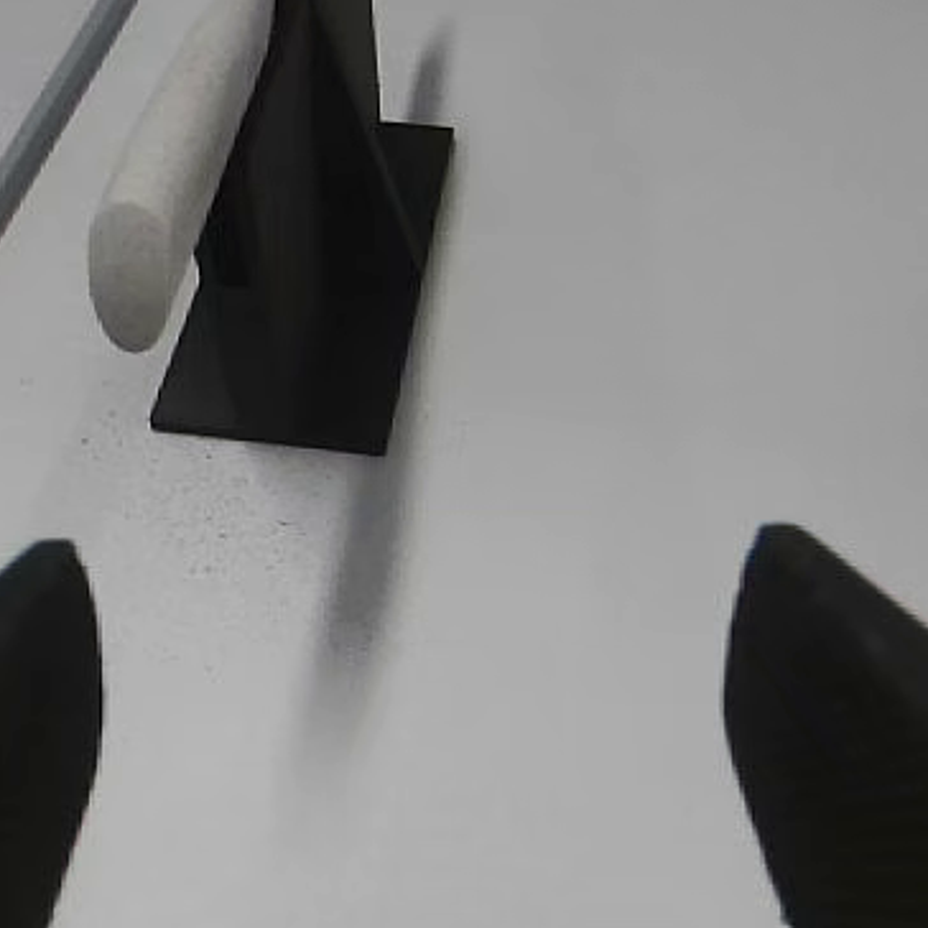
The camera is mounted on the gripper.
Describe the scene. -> Two dark gripper fingers are spread apart over a plain pale grey surface. Toward the upper left are a black object with a flat rectangular base, a whitish rounded bar and part of a thin grey rod. Small dark specks and soft shadows mark the surface near the black base.
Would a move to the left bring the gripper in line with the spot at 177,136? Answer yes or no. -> yes
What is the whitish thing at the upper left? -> It is a thick, rounded bar with an oval end, though its exact purpose isn't clear.
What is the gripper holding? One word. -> Nothing
